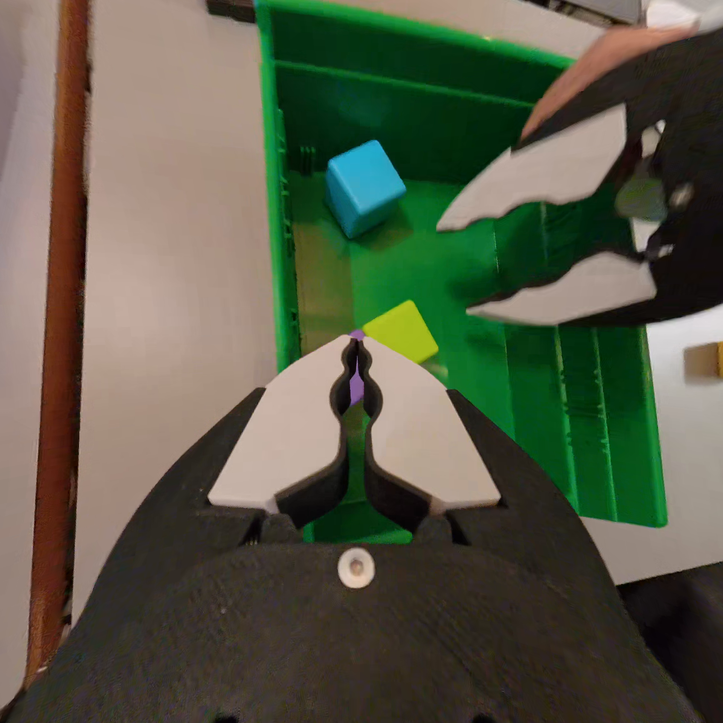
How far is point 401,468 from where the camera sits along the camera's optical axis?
2.78 inches

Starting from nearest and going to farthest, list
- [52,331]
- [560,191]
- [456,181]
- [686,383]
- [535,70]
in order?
[560,191] → [535,70] → [52,331] → [456,181] → [686,383]

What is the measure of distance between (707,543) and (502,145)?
0.455 m

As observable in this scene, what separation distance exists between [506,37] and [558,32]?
6.9 cm

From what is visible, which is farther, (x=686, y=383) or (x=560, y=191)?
(x=686, y=383)

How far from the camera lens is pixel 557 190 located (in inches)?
5.36

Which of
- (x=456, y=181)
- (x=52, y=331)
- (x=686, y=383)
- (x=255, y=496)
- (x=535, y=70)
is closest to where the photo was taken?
(x=255, y=496)

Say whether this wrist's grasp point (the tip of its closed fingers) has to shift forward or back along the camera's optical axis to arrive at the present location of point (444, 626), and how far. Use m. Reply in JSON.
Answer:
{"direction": "back", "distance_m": 0.100}

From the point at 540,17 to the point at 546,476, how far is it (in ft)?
1.548

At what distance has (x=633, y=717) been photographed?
0.037m

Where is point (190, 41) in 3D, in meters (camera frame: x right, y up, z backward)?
(-0.128, 0.239, -0.227)

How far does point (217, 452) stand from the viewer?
0.244ft

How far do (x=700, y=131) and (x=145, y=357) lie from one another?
292 millimetres

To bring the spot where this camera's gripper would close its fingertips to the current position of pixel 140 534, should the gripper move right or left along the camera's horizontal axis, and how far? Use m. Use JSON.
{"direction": "left", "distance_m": 0.041}

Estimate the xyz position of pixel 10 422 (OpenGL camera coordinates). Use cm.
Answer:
(-22.0, -3.8, -19.0)

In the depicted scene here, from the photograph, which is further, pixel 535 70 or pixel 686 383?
pixel 686 383

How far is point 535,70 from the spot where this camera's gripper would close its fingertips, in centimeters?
19.3

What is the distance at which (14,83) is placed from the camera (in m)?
0.202

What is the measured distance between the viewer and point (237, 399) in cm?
22.0

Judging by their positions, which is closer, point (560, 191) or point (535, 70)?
point (560, 191)

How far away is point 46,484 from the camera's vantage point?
0.192 m

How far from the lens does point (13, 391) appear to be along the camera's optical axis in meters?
0.192

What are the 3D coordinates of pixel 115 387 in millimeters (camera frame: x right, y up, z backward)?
(-164, -17, -202)

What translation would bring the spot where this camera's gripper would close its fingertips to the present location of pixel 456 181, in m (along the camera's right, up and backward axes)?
(0.084, 0.148, -0.122)

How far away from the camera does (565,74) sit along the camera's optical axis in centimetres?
14.6

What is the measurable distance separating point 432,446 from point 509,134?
0.251m

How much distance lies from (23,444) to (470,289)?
34.1 cm
